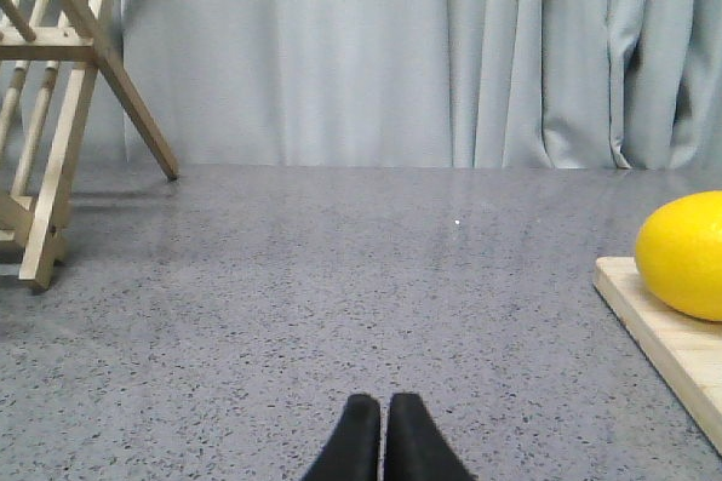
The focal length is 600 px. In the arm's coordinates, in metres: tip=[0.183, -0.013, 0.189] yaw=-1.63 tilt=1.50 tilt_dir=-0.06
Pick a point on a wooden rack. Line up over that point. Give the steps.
Wooden rack: at (29, 221)
Spot straight below the gripper: below the picture
Gap right in the picture ≈ -0.215 m
Gap up in the picture ≈ 0.264 m
Picture right, in the arm's axes = (cos(yaw), sin(yaw)) = (cos(-1.63), sin(-1.63)) = (-0.059, -0.998)
Picture up, in the arm's axes = (-sin(yaw), cos(yaw)) = (0.998, -0.059)
Move = gap right · picture right + gap up · picture up = -0.215 · (-0.059, -0.998) + 0.264 · (0.998, -0.059) = (0.276, 0.199) m
New position = tip + move = (0.183, -0.013) + (0.276, 0.199) = (0.459, 0.186) m
Length of the move = √(0.276² + 0.199²) = 0.340 m
Lined up before moving (within 0.02 m)? 0.340 ≥ 0.02, so no
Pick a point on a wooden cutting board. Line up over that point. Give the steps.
Wooden cutting board: at (714, 364)
Spot straight below the gripper: below the picture
Gap right in the picture ≈ 0.151 m
Gap up in the picture ≈ 0.135 m
Picture right, in the arm's axes = (cos(yaw), sin(yaw)) = (cos(-1.63), sin(-1.63)) = (-0.059, -0.998)
Picture up, in the arm's axes = (-sin(yaw), cos(yaw)) = (0.998, -0.059)
Move = gap right · picture right + gap up · picture up = 0.151 · (-0.059, -0.998) + 0.135 · (0.998, -0.059) = (0.126, -0.159) m
New position = tip + move = (0.183, -0.013) + (0.126, -0.159) = (0.309, -0.172) m
Length of the move = √(0.126² + (-0.159)²) = 0.203 m
Lined up before moving (within 0.02 m)? 0.203 ≥ 0.02, so no
